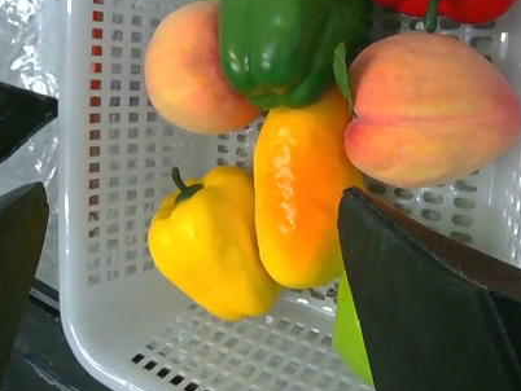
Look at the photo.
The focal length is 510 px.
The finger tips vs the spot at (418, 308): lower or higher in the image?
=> Higher.
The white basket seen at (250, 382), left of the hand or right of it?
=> Right.
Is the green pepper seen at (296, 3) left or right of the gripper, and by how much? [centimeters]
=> Right: 4.5 cm.
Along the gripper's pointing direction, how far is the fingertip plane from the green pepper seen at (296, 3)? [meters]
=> 0.115 m.
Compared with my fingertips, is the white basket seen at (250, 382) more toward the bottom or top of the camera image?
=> Bottom.
